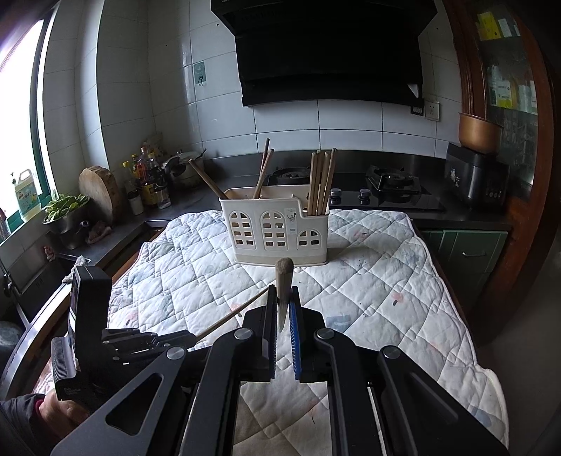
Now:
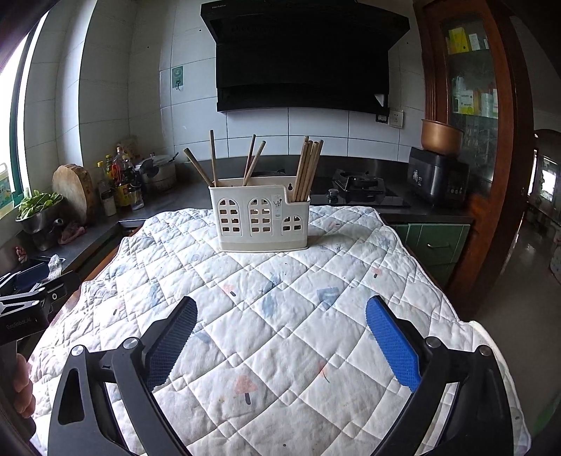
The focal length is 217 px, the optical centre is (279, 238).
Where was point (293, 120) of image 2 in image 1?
[323, 113]
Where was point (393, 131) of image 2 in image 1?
[429, 123]
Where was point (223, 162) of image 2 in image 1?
[252, 158]
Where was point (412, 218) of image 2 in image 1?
[447, 224]
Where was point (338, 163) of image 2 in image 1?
[372, 158]
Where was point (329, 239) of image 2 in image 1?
[352, 252]
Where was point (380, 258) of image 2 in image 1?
[404, 279]
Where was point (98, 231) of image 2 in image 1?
[125, 230]
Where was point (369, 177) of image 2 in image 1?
[404, 175]
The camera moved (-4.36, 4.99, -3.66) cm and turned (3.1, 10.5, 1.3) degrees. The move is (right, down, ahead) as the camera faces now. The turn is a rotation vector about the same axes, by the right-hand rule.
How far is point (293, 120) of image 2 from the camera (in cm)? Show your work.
In image 1: (323, 113)
Lens distortion: too large to triangulate
Depth ~ 102.2 cm
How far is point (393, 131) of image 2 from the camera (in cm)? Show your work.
In image 1: (429, 123)
Lens distortion: too large to triangulate
Depth ~ 102.0 cm
